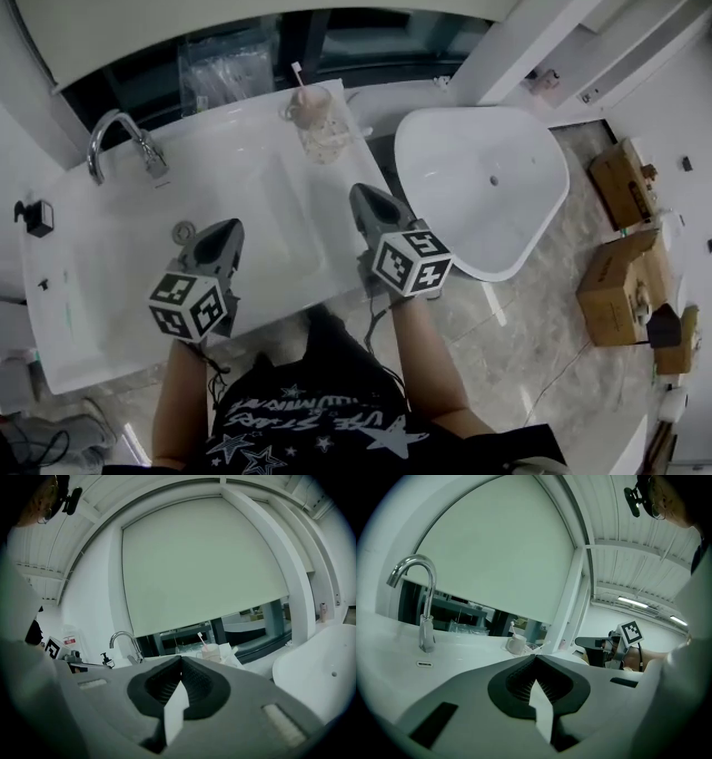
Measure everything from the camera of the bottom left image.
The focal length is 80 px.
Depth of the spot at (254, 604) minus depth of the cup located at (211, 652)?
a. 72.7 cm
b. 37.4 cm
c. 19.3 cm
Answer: c
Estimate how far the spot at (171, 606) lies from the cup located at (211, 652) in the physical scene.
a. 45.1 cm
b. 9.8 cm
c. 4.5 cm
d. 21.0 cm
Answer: a
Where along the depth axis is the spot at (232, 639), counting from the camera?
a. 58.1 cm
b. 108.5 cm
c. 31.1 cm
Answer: b
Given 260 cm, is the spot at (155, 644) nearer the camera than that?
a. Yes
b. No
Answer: a
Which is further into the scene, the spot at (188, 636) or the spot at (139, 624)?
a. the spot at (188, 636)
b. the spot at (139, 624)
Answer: a
